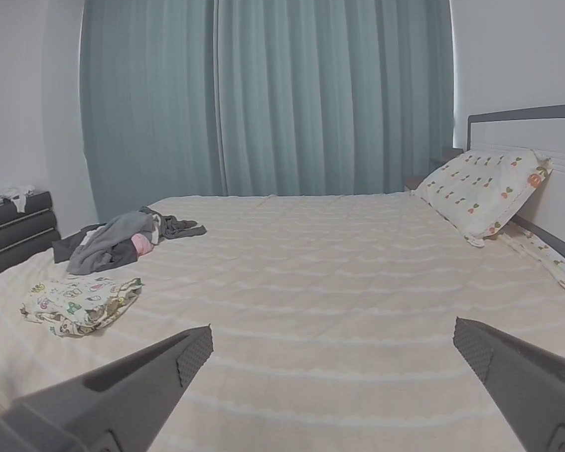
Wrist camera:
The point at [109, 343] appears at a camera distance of 46 centimetres.
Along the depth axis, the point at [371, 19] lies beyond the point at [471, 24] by 39 centimetres.
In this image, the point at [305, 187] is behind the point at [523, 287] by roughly 140 centimetres.
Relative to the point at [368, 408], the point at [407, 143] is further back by 129 centimetres.
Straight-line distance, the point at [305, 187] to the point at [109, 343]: 155 centimetres.
